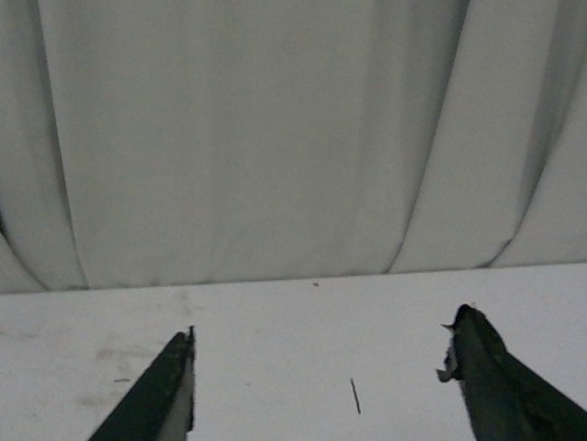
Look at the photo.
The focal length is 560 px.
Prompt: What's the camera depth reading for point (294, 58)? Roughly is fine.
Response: ~0.45 meters

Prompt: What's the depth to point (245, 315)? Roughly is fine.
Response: ~0.57 meters

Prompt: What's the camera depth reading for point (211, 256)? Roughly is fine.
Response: ~0.58 meters

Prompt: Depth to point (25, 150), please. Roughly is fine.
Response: ~0.47 meters

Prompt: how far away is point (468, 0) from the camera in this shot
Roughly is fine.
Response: ~0.46 meters

